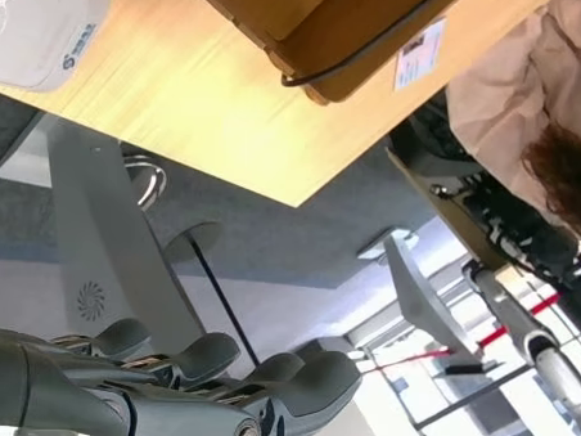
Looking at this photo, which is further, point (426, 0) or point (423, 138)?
point (423, 138)

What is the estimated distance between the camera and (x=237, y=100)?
53.5cm

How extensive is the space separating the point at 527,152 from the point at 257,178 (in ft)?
1.811

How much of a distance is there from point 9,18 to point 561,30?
906 millimetres

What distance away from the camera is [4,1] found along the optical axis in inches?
11.46

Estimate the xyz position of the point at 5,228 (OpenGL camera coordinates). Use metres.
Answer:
(-0.963, -0.033, -1.743)

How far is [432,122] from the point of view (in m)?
1.215

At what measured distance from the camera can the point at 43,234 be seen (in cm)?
188.8

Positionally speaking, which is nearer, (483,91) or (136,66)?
(136,66)

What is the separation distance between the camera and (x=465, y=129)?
1077 mm

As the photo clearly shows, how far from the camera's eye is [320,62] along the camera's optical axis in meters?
0.355

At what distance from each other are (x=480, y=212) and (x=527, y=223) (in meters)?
0.169

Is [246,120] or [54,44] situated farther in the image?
[246,120]

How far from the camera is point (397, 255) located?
407.7 cm

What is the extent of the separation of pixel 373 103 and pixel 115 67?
35.4 cm

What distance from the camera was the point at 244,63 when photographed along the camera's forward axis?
499 mm

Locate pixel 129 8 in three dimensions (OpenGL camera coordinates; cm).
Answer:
(-11.3, 14.7, -37.9)

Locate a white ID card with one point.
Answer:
(420, 52)
